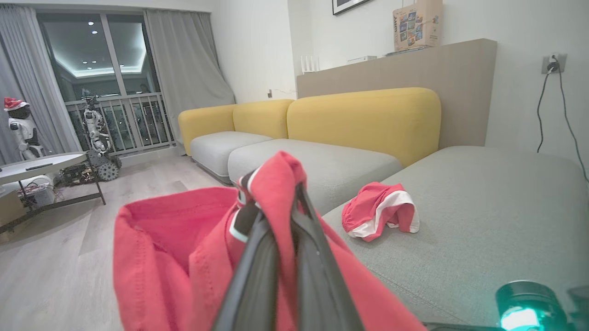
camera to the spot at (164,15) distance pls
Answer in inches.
124.6 in.
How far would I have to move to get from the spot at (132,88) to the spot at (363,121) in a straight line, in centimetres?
355.3 cm.
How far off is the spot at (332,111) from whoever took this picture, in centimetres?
159.2 cm.
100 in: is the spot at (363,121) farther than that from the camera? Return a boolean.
False
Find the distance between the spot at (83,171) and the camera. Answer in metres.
2.549 m.
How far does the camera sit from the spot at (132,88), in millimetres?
3333 mm.
